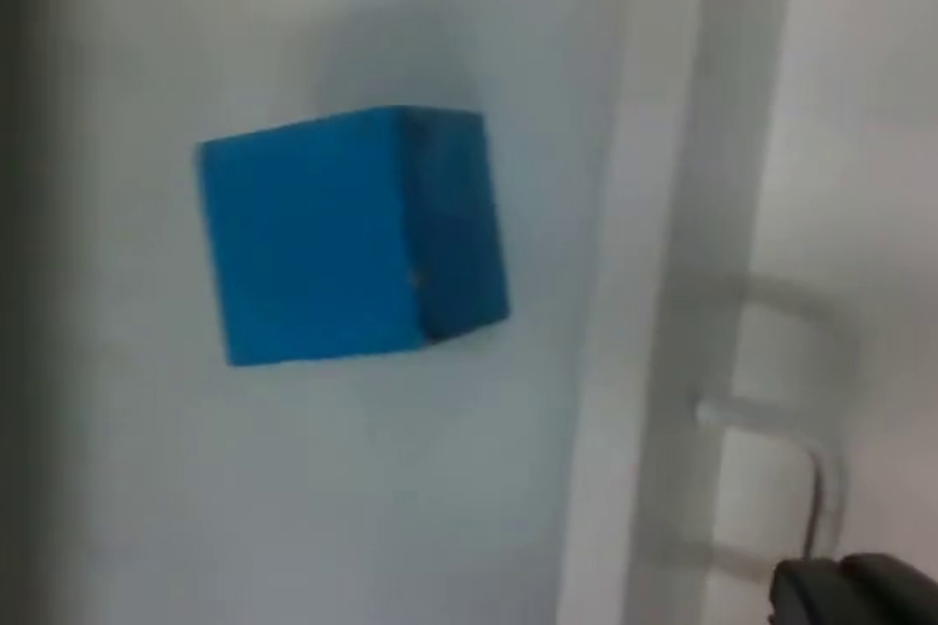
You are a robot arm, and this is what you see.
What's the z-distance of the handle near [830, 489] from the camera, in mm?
224
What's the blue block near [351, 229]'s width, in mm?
69
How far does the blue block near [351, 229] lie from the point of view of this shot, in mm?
222
